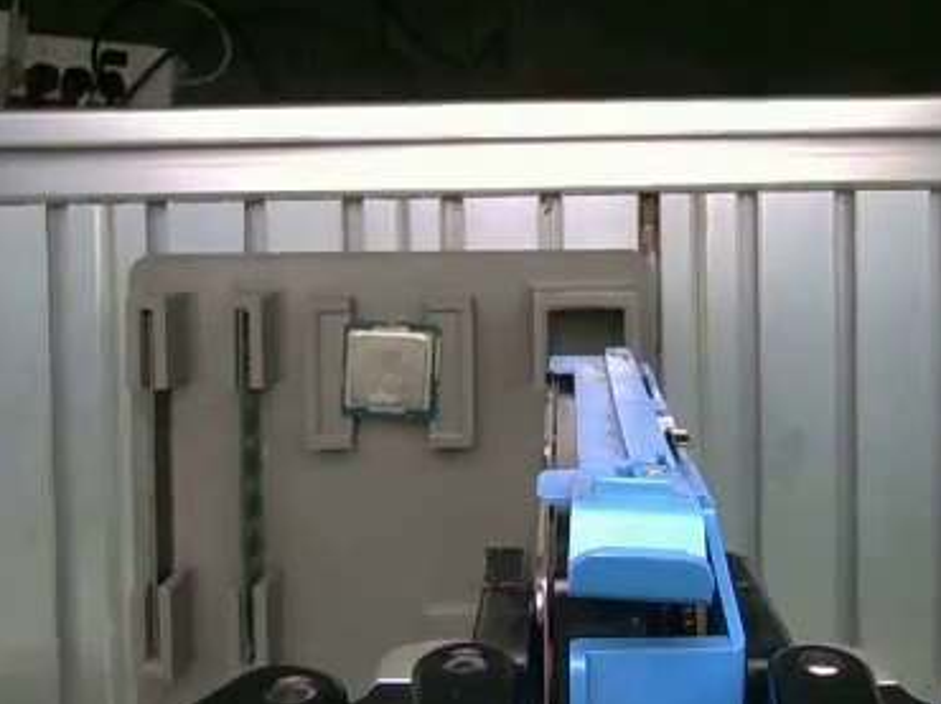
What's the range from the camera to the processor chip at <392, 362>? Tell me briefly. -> Seen from the camera, the processor chip at <392, 362> lies at a depth of 38.7cm.
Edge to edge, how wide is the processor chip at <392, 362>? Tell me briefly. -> The span of the processor chip at <392, 362> from edge to edge is 3.4cm.
